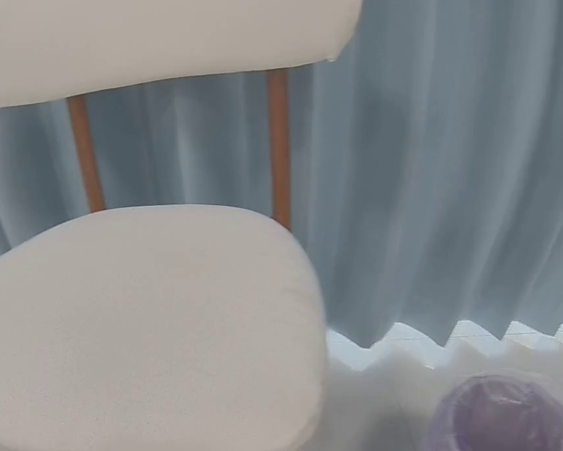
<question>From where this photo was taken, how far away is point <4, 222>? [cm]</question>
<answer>~52.9 centimeters</answer>
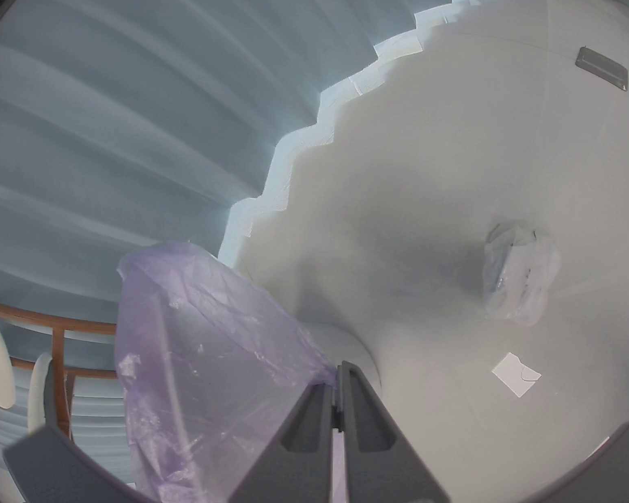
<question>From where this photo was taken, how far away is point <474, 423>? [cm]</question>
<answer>~14.3 centimeters</answer>
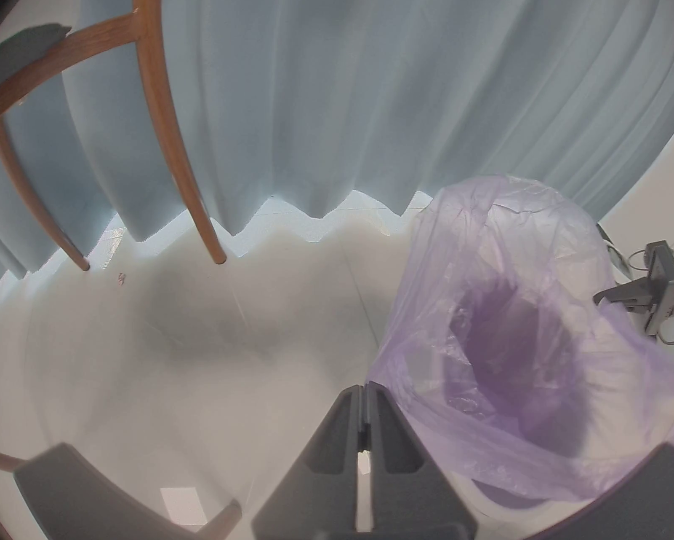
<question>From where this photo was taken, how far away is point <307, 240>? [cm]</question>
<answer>~47.9 centimeters</answer>
